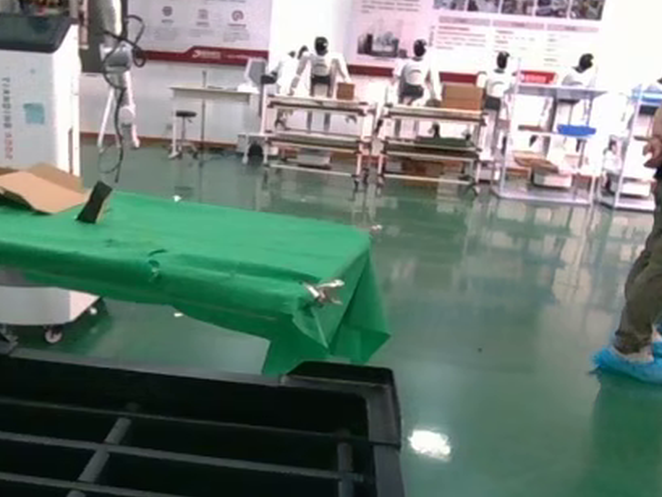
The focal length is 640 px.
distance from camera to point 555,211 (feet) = 18.9
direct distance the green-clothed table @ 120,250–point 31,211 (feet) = 1.2
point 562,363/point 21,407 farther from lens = point 562,363
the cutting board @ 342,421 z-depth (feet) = Not in this picture.
